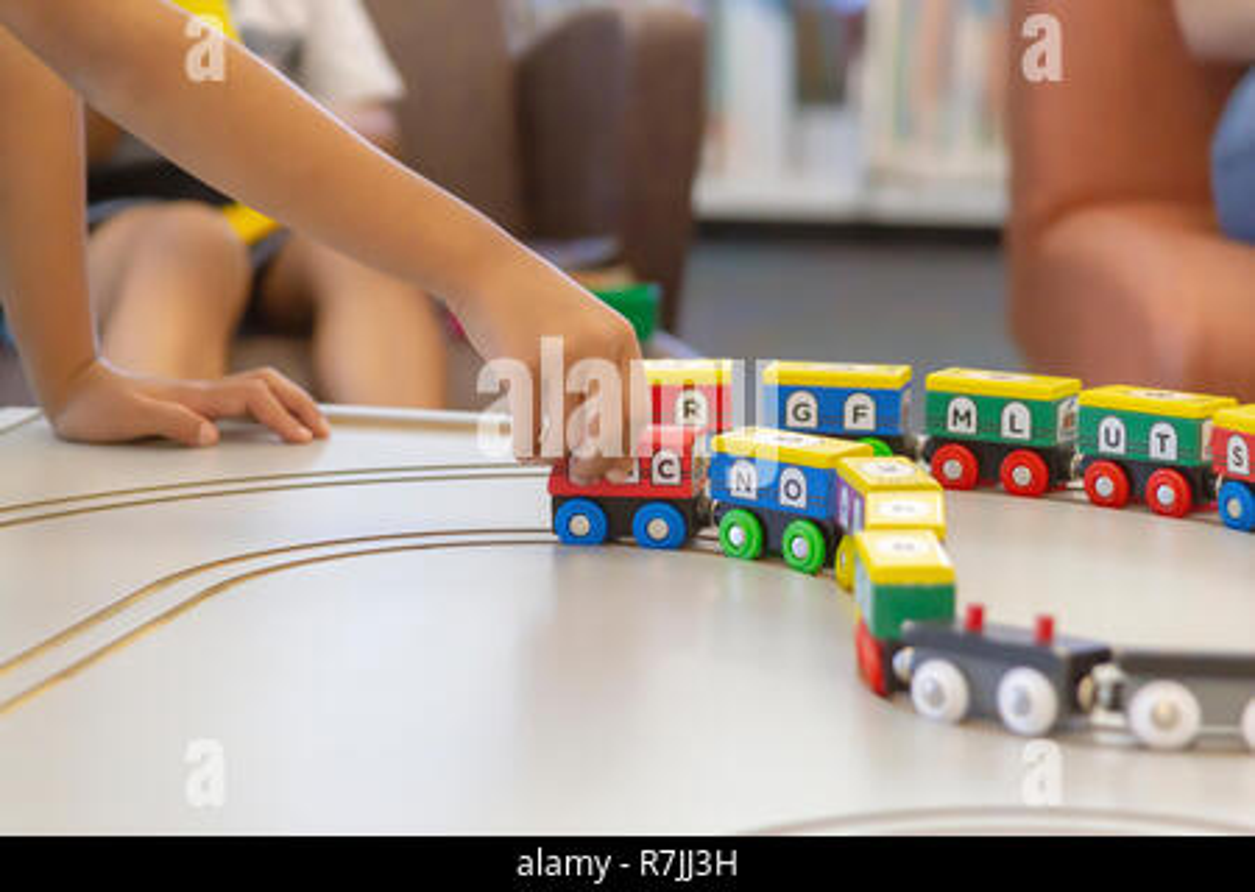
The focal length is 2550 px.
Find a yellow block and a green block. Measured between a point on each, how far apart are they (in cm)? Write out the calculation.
Yellow block: pixel (1155, 402), depth ~ 108.8 cm
Green block: pixel (999, 419), depth ~ 111.4 cm
Offset in the image plane ~ 6.3 cm
Depth offset = 111.4 - 108.8 = 2.6 cm
Total distance = sqrt(offset in the image plane**2 + depth offset**2) = sqrt(6.3**2 + 2.6**2) = 6.8 cm
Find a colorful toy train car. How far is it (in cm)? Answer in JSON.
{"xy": [999, 673], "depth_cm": 84.2}
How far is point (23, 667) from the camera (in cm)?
88.5
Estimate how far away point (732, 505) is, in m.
1.028
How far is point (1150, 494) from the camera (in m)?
1.088
